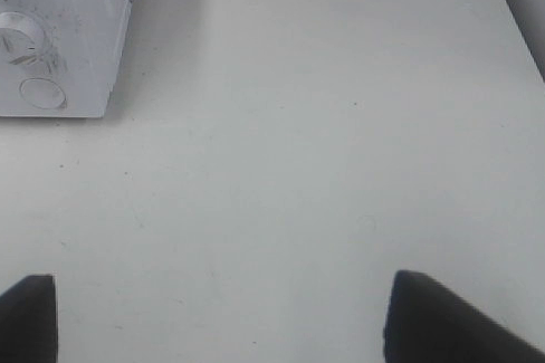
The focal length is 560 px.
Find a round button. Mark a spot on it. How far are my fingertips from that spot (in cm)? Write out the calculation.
Where the fingertips would meet: pixel (223, 312), depth ≈ 12.0 cm
Round button: pixel (45, 94), depth ≈ 46.0 cm
Ahead = object depth - fingertip depth = 46.0 - 12.0 = 34.0 cm
Right of the fingertips ≈ -14.6 cm
Down from the fingertips ≈ -9.2 cm
Total distance = √(ahead² + right² + down²) = √(34.0² + (-14.6)² + (-9.2)²) = 38.1 cm
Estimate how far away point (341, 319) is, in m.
0.383
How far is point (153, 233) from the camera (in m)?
0.428
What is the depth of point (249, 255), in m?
0.414
